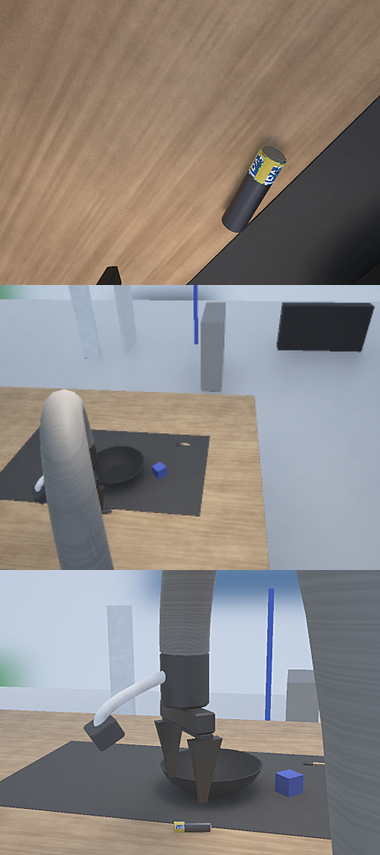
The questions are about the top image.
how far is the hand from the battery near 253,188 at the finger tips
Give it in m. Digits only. 0.051
